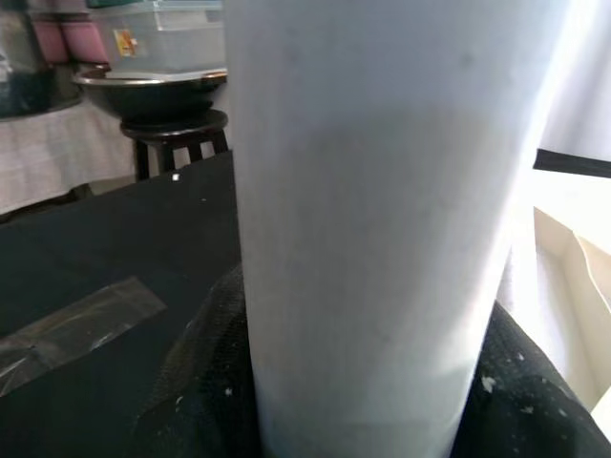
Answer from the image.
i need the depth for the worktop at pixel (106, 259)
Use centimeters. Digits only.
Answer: 32.2
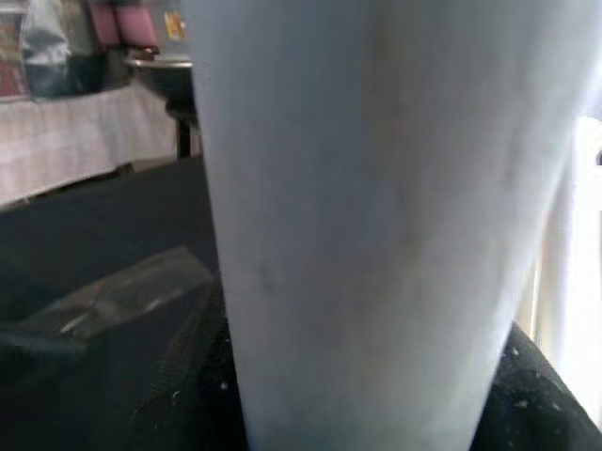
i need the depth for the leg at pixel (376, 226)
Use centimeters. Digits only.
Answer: 4.8
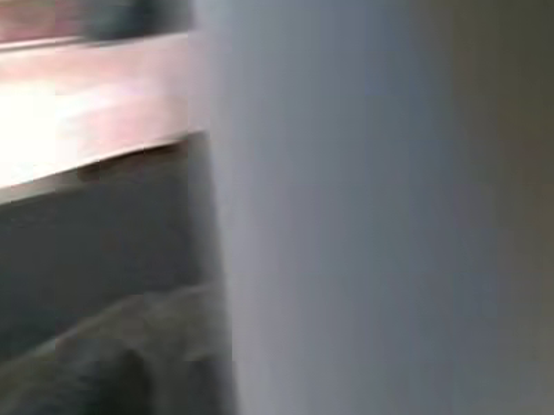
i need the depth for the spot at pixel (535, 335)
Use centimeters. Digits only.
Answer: 7.5
